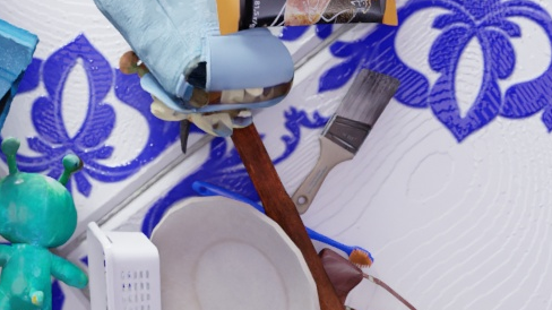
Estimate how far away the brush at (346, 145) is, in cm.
94.6
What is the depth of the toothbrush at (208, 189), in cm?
95.4
